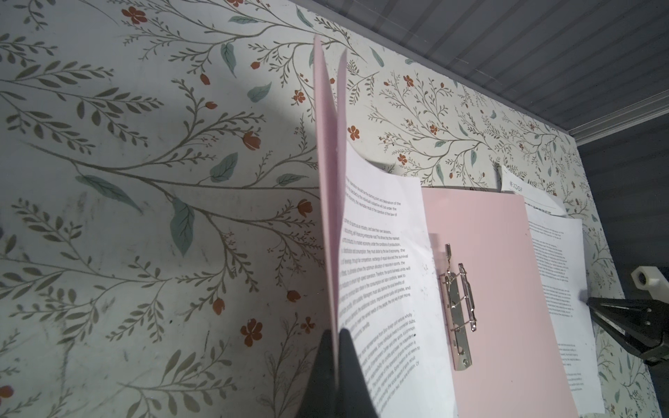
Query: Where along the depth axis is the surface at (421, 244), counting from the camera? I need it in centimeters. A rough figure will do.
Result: Around 24 centimeters
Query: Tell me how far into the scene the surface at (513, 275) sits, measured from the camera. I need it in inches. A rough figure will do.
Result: Around 13 inches
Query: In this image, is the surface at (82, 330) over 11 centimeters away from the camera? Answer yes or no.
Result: Yes
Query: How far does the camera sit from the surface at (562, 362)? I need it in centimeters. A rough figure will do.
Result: Around 34 centimeters
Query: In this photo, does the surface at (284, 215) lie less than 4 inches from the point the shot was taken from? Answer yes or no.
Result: No
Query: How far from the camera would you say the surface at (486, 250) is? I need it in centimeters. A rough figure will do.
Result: Around 33 centimeters
